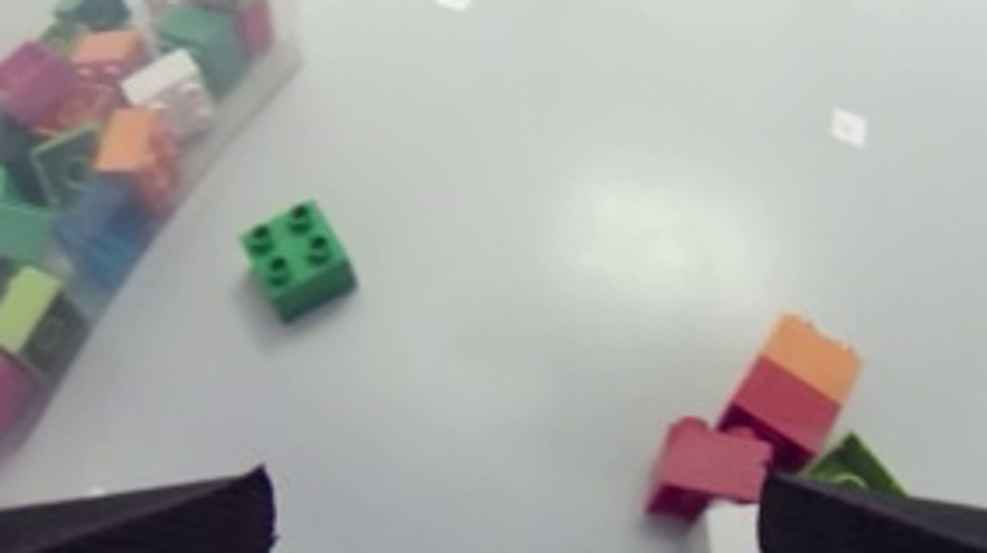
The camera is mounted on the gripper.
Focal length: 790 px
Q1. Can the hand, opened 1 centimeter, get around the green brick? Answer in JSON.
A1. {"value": false}

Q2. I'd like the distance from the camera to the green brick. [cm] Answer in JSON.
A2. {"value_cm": 27.1}

